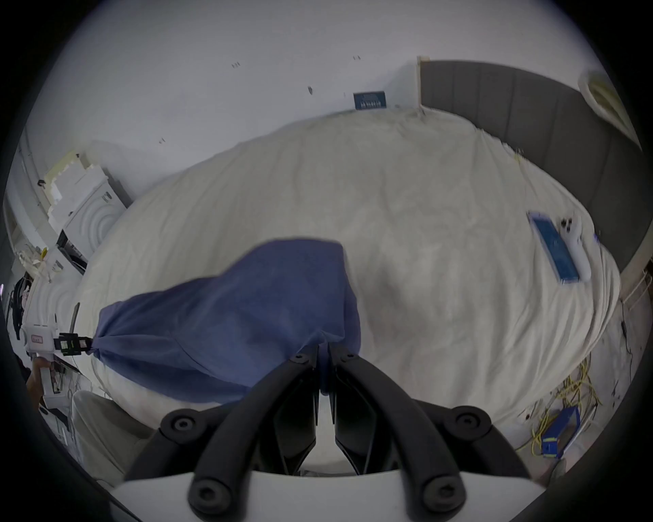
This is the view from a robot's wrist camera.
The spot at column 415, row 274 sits 0.213 m from the camera.
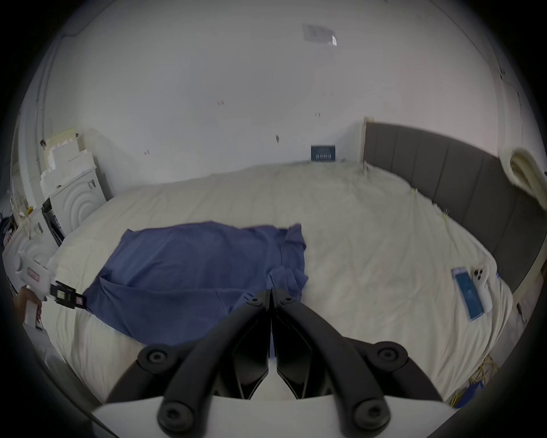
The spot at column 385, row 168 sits 0.719 m from the camera.
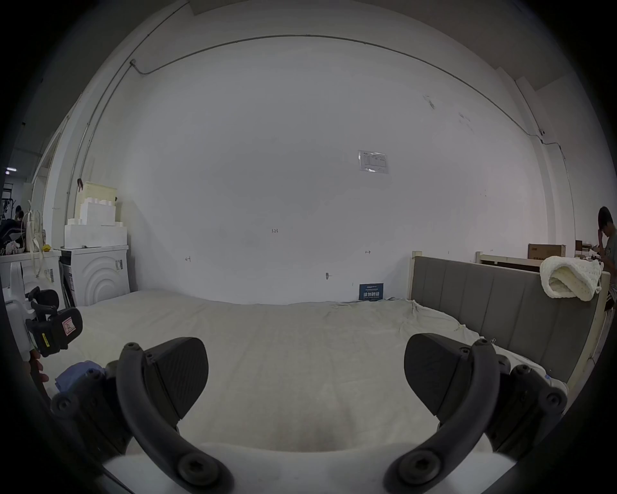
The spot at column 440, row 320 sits 0.668 m from the camera.
